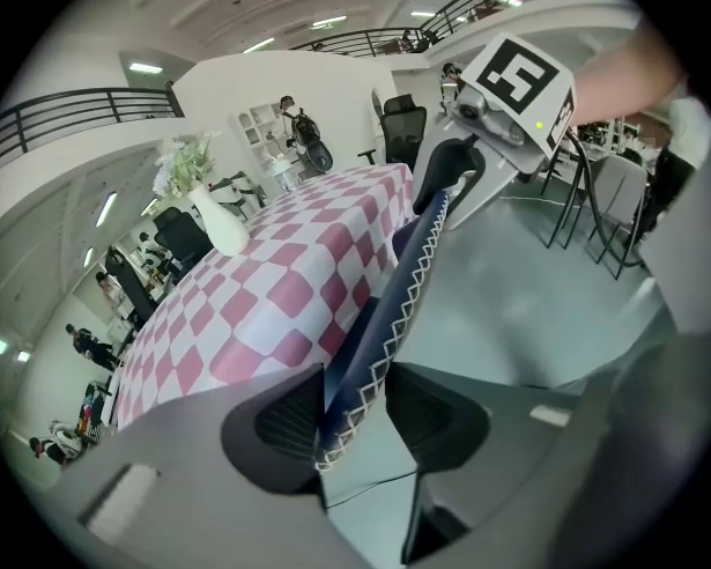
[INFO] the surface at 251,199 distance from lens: 257 cm
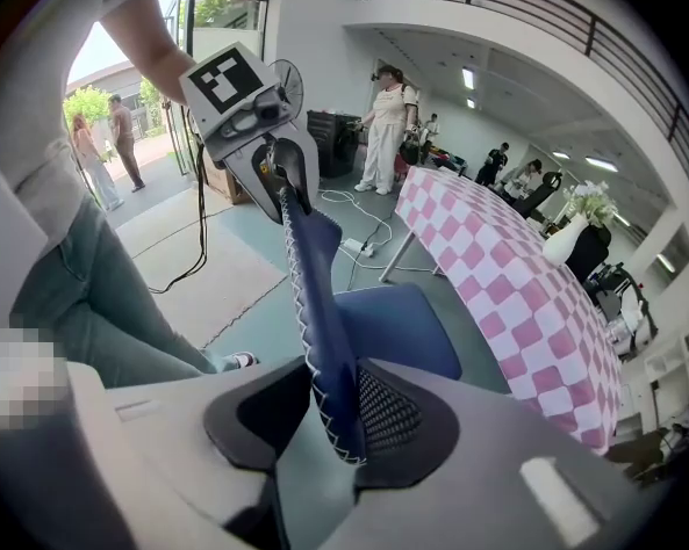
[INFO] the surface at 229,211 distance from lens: 142 cm
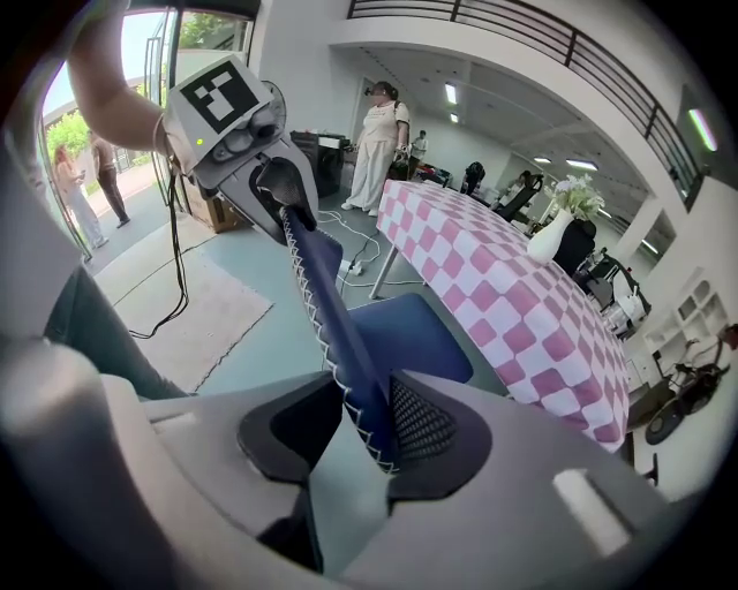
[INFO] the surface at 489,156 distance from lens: 376 cm
